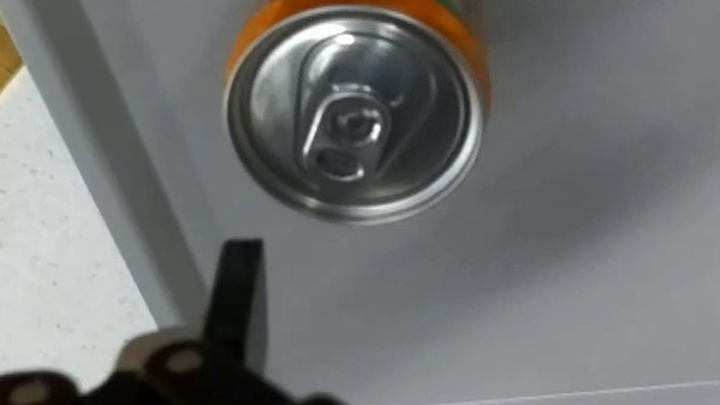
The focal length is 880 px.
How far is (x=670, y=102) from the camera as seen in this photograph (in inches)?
11.48

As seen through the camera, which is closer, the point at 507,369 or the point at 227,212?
the point at 227,212

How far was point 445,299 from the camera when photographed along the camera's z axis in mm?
355

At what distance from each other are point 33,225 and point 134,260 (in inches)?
1.96

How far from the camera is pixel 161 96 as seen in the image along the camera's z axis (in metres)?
0.303

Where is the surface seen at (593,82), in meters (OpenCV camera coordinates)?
(0.076, -0.040, 0.289)

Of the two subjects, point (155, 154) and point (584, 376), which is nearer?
point (155, 154)

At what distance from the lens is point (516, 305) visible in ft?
1.164

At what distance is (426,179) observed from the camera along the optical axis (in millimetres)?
188

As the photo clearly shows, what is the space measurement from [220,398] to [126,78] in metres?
0.216

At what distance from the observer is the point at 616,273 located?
340 millimetres

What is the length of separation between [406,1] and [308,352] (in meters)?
0.238

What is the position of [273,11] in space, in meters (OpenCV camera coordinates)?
(-0.017, -0.038, 0.171)

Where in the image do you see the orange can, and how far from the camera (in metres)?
[355, 31], 0.169 metres

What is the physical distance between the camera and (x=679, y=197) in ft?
1.036

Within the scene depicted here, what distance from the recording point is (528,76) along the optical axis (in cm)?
28.9

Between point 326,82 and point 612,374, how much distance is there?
248mm

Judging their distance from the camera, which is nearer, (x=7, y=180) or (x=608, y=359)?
(x=7, y=180)
